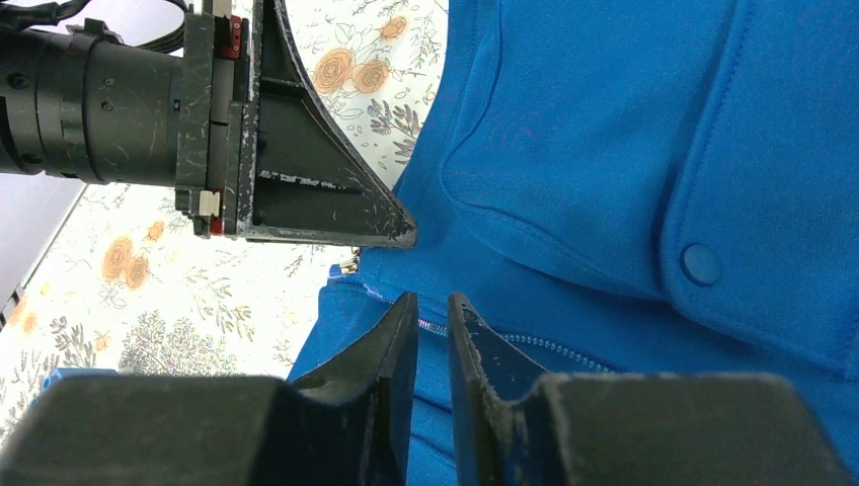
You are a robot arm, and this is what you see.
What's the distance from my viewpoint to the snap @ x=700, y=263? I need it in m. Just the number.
0.150
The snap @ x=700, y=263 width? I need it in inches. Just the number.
0.5
